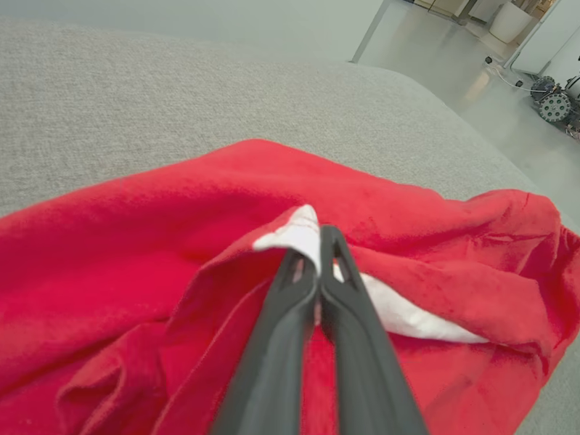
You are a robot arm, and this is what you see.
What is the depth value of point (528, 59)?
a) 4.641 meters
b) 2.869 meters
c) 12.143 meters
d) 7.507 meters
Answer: b
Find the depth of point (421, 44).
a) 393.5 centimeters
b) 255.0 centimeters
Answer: b
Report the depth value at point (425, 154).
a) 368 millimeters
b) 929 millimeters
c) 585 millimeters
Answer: a
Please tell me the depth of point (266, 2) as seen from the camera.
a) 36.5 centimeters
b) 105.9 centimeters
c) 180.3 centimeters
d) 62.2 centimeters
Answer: d
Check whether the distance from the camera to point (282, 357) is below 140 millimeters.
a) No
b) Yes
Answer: b
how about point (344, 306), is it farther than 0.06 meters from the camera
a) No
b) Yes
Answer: b
